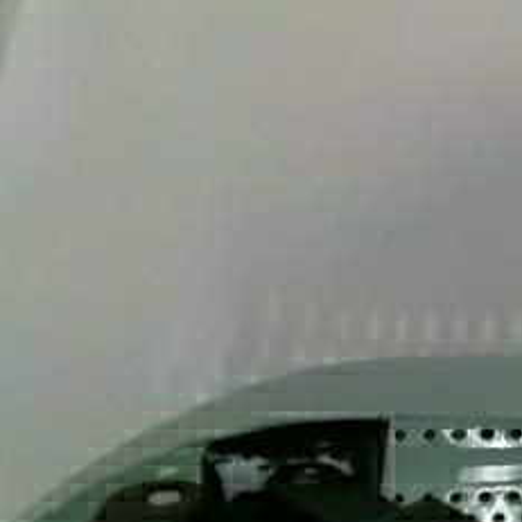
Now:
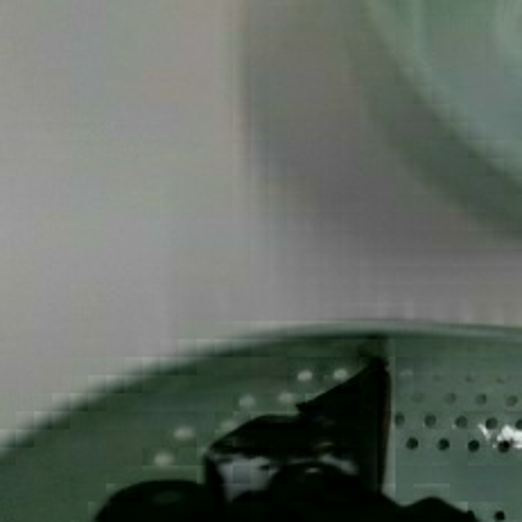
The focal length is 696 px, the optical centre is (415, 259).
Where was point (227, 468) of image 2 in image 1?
on the gripper
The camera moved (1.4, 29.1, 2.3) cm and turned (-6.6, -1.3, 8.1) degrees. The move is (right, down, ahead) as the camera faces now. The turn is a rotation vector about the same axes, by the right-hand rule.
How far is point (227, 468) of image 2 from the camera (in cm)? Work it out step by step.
Match in image 1: it moves with the camera, so can't triangulate
Estimated depth ≈ 10.6 cm
